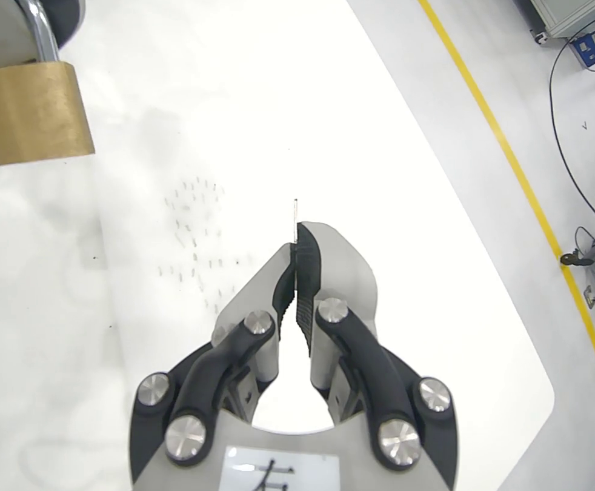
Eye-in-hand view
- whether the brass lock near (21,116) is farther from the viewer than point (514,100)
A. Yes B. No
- B
